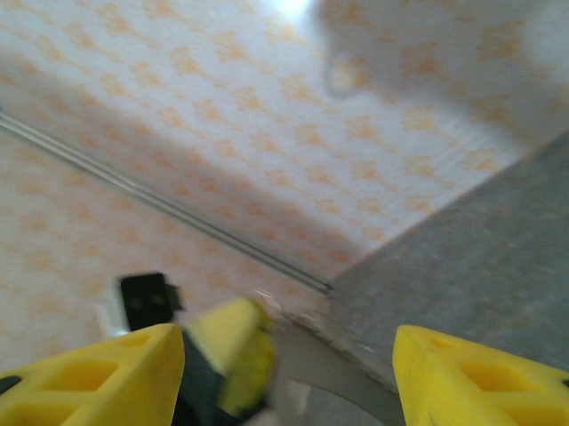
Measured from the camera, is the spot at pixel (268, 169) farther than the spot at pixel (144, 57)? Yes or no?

Yes.

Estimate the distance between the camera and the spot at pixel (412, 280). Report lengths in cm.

61.9

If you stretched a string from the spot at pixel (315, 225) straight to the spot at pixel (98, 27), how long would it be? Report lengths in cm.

57.1

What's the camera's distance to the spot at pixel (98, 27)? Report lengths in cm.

58.1

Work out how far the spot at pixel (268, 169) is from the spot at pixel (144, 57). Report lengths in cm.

30.2

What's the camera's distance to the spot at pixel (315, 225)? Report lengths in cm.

82.1

